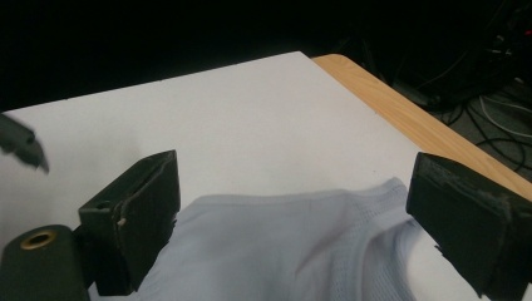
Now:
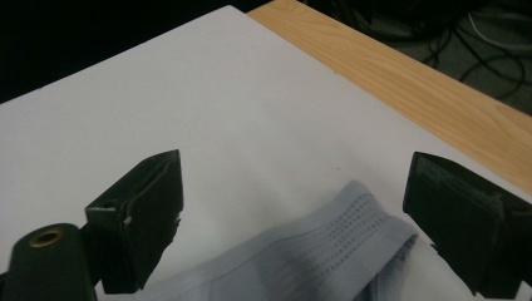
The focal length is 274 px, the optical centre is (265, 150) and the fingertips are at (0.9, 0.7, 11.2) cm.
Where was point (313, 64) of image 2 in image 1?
[360, 104]
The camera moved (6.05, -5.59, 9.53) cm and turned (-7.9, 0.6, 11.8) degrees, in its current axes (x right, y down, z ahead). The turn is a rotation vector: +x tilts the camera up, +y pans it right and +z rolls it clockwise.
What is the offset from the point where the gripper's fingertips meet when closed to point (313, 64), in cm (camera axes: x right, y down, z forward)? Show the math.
Same point in image 1: (360, 104)
Lens distortion: small
With the camera's turn undone = (360, 104) rotated by (7.9, -0.6, -11.8) degrees = (345, 45)
Shift in x = 345 - 313 = 32 px
Pixels from centre = 345 - 265 = 80 px
Depth = (focal length · move right - pixels from centre · move ahead) / shift = (274 · 6.05 - 80 · 9.53) / 32 = (1657.7 - 762.4) / 32 = 895.3 / 32 = 28.0 cm
Right of the camera = (x - centre x) · depth / focal length = (313 - 265) · 28.0 / 274 = 4.9 cm
Down from the camera = (y - centre y) · depth / focal length = (64 - 150) · 28.0 / 274 = -8.8 cm
Offset = (right, down, depth) - fingertips = (4.9, -8.8, 28.0) - (0.9, 0.7, 11.2) = (4.0, -9.5, 16.8) cm
Between the fingers? no
